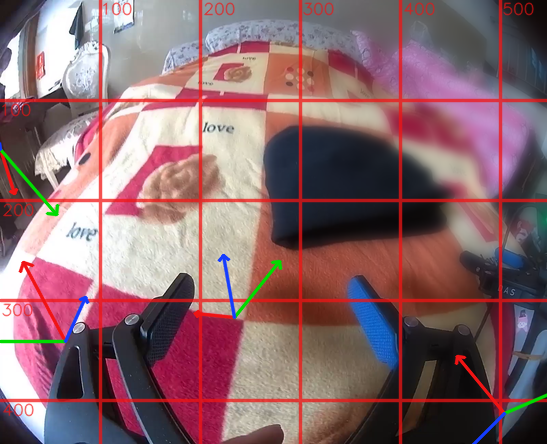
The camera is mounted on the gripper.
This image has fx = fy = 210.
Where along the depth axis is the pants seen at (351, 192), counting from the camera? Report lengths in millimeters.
About 164 millimeters
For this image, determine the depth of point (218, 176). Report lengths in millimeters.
About 242 millimeters
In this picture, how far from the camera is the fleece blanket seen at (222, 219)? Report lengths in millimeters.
About 193 millimeters
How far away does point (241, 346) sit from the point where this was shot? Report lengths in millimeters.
About 116 millimeters
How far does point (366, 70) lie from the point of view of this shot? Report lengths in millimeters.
About 741 millimeters
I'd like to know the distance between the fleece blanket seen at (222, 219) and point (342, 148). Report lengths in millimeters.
About 137 millimeters
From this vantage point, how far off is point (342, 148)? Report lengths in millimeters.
About 193 millimeters
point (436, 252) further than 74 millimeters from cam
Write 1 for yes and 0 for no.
1
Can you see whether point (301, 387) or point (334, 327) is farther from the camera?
Point (334, 327)
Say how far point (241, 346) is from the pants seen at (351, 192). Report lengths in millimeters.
About 143 millimeters
